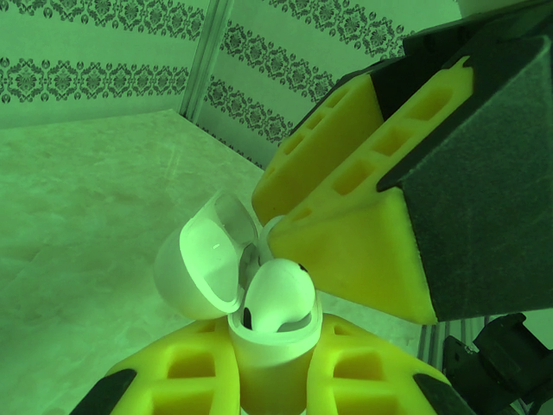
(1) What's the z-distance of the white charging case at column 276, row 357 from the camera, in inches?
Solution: 2.7
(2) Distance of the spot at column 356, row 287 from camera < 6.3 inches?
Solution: yep
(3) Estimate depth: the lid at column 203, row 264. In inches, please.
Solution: 3.0
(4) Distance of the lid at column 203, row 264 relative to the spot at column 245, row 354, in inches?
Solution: 0.8
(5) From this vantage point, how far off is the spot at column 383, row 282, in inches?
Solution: 2.9
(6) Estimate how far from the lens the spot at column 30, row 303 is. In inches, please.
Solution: 13.1
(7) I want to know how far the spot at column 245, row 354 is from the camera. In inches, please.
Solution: 2.8
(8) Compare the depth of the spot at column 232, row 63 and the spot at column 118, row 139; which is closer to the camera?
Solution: spot at column 118, row 139
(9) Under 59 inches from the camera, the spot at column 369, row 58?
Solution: yep
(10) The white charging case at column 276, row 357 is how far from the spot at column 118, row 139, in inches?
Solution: 25.8
